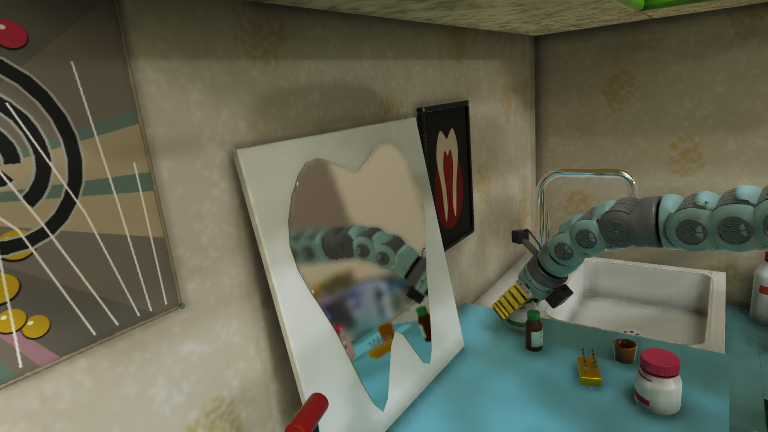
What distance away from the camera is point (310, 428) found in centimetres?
43.1

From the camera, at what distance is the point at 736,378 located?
0.905m

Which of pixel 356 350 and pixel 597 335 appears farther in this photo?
pixel 597 335

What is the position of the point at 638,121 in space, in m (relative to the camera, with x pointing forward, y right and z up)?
(1.187, 0.641, 0.238)

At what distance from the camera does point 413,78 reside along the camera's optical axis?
799 millimetres

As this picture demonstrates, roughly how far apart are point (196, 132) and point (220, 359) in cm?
24.7

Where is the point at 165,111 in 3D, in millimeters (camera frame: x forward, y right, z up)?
(449, -208, 100)

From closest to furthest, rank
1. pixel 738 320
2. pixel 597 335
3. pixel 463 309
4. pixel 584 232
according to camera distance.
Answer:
pixel 584 232 → pixel 597 335 → pixel 463 309 → pixel 738 320

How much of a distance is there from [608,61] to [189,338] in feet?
3.813

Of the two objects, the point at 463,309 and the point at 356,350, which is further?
the point at 463,309

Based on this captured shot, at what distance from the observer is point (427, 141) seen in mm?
841

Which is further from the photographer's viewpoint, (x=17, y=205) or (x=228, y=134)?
(x=228, y=134)

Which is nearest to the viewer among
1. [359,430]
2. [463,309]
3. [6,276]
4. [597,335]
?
[6,276]

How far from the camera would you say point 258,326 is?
0.562m

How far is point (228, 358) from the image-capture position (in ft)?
1.738

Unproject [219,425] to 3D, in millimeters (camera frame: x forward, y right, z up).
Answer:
(526, -184, -234)

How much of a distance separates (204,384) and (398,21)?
58.9 centimetres

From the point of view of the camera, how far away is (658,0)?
0.855 metres

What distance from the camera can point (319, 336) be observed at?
0.576m

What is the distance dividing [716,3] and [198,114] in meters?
1.013

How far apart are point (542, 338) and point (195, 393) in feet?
1.883

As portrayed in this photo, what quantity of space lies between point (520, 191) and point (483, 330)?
498 millimetres

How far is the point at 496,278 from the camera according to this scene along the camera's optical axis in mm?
1179
